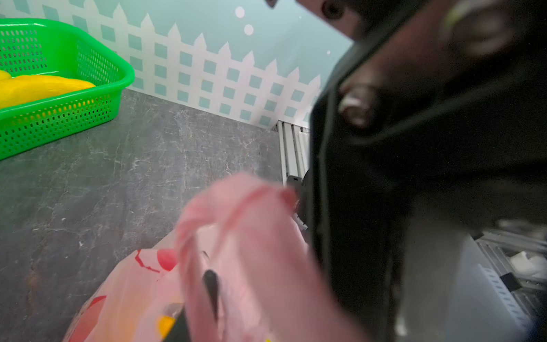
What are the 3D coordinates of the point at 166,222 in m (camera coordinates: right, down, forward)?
(-0.171, 0.077, 0.355)

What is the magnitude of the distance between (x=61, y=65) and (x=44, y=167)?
29.7 centimetres

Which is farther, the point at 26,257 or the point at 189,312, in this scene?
the point at 26,257

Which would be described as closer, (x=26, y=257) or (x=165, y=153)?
(x=26, y=257)

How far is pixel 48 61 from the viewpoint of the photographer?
0.47 m

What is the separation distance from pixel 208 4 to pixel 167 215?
42.8 cm

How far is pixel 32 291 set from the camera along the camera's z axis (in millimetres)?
242

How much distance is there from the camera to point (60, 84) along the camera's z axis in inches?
14.59

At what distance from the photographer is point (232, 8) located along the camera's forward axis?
492 mm

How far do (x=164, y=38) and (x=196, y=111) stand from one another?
0.564ft

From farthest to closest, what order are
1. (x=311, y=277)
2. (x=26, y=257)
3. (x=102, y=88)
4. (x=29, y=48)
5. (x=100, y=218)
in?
(x=29, y=48)
(x=102, y=88)
(x=100, y=218)
(x=26, y=257)
(x=311, y=277)

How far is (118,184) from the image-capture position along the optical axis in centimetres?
37.0

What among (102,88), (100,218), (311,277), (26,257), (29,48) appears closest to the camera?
(311,277)

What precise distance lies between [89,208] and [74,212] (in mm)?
18

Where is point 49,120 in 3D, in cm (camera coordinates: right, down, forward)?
(-35.9, -7.5, 33.7)

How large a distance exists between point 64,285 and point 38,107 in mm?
235

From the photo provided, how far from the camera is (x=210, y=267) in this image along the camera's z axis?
95mm

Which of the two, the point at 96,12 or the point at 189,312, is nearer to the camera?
the point at 189,312

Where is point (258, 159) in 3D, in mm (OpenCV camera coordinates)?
(-37, -26, 542)

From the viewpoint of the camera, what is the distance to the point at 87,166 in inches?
14.52

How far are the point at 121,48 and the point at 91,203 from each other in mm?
400

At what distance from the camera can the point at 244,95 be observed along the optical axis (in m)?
0.62

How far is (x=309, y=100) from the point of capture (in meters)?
0.64
